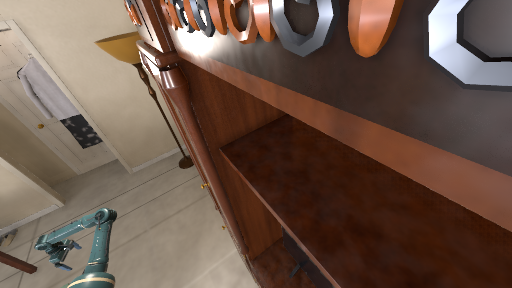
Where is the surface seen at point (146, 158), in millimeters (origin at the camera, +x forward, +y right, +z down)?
(3096, -1771, 234)

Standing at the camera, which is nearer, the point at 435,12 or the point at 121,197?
the point at 435,12

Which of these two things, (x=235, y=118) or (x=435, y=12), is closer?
(x=435, y=12)

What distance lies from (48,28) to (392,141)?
3045mm

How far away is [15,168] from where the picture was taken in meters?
2.26

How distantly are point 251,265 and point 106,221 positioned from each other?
36.27 inches

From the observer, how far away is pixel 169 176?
2896 millimetres

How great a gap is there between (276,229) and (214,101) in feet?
3.30

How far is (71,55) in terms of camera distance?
2.10 meters

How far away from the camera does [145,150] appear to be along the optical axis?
9.930 feet

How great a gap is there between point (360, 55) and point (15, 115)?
4020 millimetres

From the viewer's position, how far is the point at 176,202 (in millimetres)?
2500

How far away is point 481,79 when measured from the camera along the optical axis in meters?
0.07

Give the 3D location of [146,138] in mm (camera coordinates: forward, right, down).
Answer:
(2949, -1687, -85)

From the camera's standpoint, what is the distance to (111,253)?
6.855 feet

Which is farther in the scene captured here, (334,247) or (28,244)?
(28,244)

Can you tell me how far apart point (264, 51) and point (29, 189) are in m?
3.73

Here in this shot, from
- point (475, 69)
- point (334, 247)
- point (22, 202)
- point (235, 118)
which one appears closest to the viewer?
point (475, 69)

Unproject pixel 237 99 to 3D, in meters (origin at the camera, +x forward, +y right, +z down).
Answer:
(0.634, -0.061, -0.147)

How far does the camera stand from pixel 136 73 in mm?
2496

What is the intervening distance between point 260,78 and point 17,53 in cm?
363.9

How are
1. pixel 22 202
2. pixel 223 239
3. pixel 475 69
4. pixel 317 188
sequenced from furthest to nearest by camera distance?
pixel 22 202 > pixel 223 239 > pixel 317 188 > pixel 475 69

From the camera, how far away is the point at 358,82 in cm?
11.3
